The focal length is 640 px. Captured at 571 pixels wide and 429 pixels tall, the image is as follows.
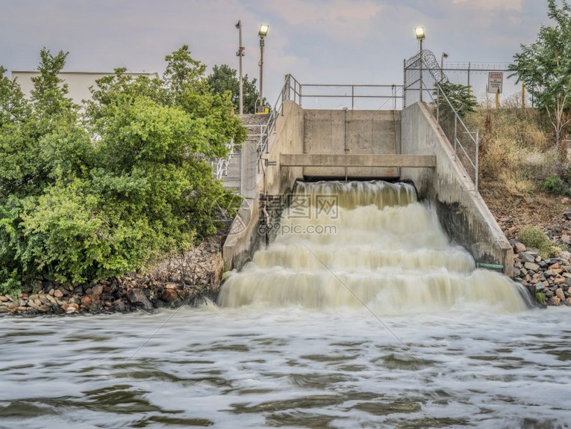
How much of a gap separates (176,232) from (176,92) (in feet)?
13.7

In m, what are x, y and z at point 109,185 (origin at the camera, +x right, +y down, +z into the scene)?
(-3.93, -0.64, 14.24)

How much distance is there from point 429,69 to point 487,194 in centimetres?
598

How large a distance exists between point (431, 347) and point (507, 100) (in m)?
17.1

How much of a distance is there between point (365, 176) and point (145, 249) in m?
12.6

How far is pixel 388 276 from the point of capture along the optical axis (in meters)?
15.0

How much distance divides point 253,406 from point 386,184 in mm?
15722

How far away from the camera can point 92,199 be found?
13841 mm

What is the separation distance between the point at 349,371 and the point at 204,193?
25.5 ft

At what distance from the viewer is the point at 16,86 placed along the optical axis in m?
16.8

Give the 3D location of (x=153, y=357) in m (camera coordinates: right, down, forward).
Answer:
(-2.08, 2.25, 10.04)

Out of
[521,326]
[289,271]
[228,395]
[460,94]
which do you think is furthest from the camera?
[460,94]

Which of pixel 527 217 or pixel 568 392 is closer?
pixel 568 392

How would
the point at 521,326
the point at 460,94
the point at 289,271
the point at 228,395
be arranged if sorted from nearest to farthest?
1. the point at 228,395
2. the point at 521,326
3. the point at 289,271
4. the point at 460,94

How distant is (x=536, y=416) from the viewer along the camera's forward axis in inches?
284

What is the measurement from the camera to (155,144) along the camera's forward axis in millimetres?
14317

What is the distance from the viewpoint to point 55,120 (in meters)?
15.6

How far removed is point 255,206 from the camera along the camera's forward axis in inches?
692

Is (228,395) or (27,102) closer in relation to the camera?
(228,395)

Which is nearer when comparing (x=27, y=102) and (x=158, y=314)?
(x=158, y=314)

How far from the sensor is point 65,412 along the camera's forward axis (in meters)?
7.28

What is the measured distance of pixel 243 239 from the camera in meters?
16.3

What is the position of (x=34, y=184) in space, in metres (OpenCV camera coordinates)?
(-5.90, -0.71, 14.99)
